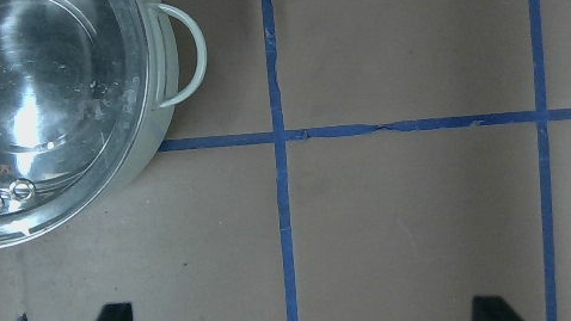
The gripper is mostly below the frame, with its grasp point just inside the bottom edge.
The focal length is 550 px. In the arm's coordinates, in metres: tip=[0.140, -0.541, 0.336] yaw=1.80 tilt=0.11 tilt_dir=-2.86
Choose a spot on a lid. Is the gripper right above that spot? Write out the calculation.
Lid: at (10, 34)
Going straight down, the gripper lands at: (276, 181)
Offset right in the image ≈ -0.205 m
Offset up in the image ≈ 0.126 m
Image right, in the arm's axes = (cos(yaw), sin(yaw)) = (cos(1.80), sin(1.80)) = (-0.227, 0.974)
Image up, in the arm's axes = (-sin(yaw), cos(yaw)) = (-0.974, -0.227)
Move = offset right × image right + offset up × image up = -0.205 × (-0.227, 0.974) + 0.126 × (-0.974, -0.227) = (-0.076, -0.228) m
Target = tip + move = (0.140, -0.541) + (-0.076, -0.228) = (0.064, -0.769) m
Length of the move = √((-0.076)² + (-0.228)²) = 0.240 m
Lined up (within 0.02 m)? 0.240 ≥ 0.02, so no
